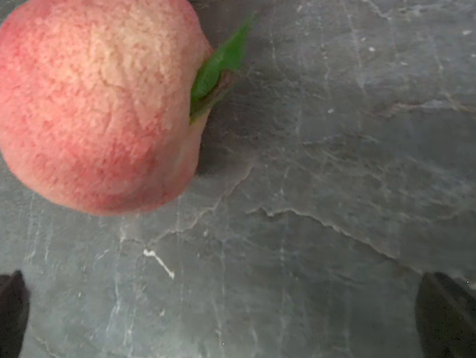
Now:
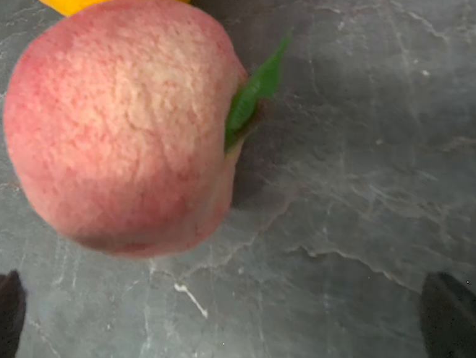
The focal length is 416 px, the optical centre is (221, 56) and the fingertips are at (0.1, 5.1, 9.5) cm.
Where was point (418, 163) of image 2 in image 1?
[364, 128]
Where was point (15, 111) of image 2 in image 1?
out of view
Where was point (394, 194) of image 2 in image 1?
[343, 156]
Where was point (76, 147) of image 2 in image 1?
[53, 101]
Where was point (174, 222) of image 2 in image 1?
[142, 173]
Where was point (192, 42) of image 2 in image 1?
[161, 12]
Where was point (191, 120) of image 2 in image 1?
[159, 80]
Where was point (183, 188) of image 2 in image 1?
[151, 141]
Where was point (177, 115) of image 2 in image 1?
[146, 75]
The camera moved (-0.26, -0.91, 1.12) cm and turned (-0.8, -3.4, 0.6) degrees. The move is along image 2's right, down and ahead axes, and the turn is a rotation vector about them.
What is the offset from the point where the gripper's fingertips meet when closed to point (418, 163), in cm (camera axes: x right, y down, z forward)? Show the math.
Match in image 1: (364, 128)
Lens distortion: small
Without the rotation = (364, 128) rotated by (0.8, 3.4, -0.6) degrees = (393, 122)
Parallax in y = 122 - 163 = -41 px
Pixels from centre = 122 - 56 = 66 px
Depth = (focal length · move down - pixels from centre · move ahead) / parallax = (416 · (-0.91) - 66 · 1.12) / (-41) = (-378.56 - 73.92) / (-41) = -452.48 / (-41) = 11.0 cm
Right of the camera = (x - centre x) · depth / focal length = (418 - 221) · 11.0 / 416 = 5.2 cm
Down from the camera = (y - centre y) · depth / focal length = (163 - 56) · 11.0 / 416 = 2.8 cm
Offset = (right, down, depth) - fingertips = (5.2, 2.8, 11.0) - (0.1, 5.1, 9.5) = (5.1, -2.3, 1.5) cm
Between the fingers? no
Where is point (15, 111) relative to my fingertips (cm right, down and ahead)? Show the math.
Match in image 1: out of view, so can't triangulate
Depth by eye ≈ 9.8 cm
Right of the camera = (x - centre x) · depth / focal length = (15 - 221) · 9.8 / 416 = -4.9 cm
Down from the camera = (y - centre y) · depth / focal length = (111 - 56) · 9.8 / 416 = 1.3 cm
Offset = (right, down, depth) - fingertips = (-4.9, 1.3, 9.8) - (0.1, 5.1, 9.5) = (-5.0, -3.8, 0.3) cm
Between the fingers? no
